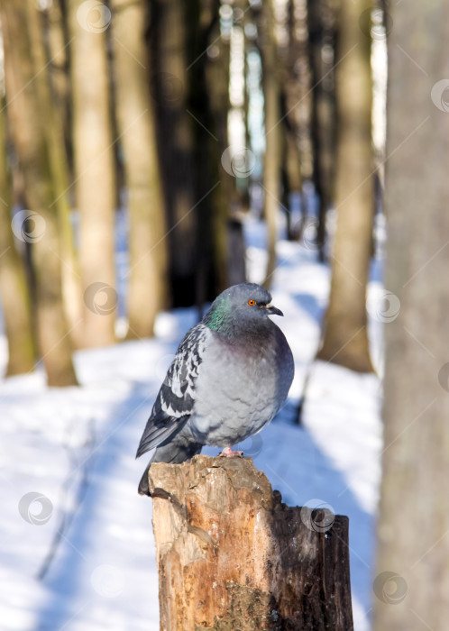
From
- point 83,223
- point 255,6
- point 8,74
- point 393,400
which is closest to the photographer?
point 393,400

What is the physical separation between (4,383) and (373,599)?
7.75 meters

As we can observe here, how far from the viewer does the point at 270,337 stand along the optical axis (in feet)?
10.5

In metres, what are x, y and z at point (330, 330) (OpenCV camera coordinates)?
(1.34, 0.19, 9.27)

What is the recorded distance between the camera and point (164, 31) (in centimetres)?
1128

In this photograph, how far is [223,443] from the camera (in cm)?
346

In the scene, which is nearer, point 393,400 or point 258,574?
point 393,400

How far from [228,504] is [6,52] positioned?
6947 mm

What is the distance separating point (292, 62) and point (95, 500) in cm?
1743

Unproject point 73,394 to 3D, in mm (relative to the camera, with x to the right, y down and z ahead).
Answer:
(-1642, 858, 7957)

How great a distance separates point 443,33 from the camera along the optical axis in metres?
1.43

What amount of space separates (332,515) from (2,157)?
767 centimetres

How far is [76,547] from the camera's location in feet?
17.6

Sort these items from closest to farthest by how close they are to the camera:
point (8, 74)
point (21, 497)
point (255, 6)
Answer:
point (21, 497)
point (8, 74)
point (255, 6)

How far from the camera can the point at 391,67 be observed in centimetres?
152

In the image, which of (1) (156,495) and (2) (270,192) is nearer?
(1) (156,495)

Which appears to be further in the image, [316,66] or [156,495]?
[316,66]

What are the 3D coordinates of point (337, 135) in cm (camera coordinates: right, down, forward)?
(142, -226, 921)

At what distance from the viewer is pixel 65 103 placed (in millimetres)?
21688

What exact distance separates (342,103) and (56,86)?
1313cm

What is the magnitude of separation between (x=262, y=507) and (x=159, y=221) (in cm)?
809

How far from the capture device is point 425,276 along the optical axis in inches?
55.8

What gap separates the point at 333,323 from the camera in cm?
920
